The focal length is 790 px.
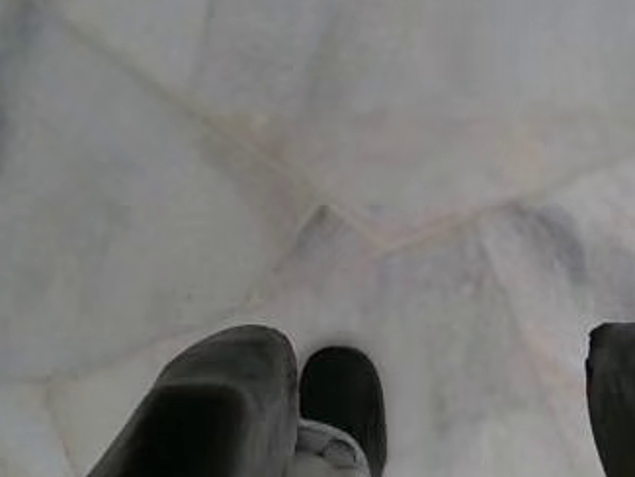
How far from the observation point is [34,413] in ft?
2.271

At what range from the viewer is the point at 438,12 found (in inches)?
26.51

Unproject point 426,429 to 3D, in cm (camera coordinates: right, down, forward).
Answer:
(9.0, 15.8, 64.2)

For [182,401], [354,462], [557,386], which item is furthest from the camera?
[557,386]

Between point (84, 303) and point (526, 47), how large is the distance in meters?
0.431

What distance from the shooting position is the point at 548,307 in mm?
636

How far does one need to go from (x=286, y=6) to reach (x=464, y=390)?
0.357 metres

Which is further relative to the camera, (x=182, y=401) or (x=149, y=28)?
(x=149, y=28)

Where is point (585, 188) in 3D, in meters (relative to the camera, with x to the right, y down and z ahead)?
(0.223, -0.042, 0.641)

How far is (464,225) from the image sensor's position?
0.653 metres

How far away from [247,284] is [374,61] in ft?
0.709

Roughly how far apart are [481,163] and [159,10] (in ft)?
0.996

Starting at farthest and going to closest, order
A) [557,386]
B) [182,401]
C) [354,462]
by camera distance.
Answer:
[557,386]
[354,462]
[182,401]

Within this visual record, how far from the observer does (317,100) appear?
2.234ft

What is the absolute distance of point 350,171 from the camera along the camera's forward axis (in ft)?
2.202

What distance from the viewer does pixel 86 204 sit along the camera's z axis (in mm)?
701

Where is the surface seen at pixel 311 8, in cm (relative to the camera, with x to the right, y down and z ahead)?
(-0.4, -19.4, 68.9)

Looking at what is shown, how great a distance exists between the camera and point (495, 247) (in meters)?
0.648

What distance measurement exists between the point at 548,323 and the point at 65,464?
422mm

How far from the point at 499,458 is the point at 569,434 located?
6.2 centimetres

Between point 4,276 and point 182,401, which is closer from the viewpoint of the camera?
point 182,401

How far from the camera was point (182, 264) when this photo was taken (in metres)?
0.684
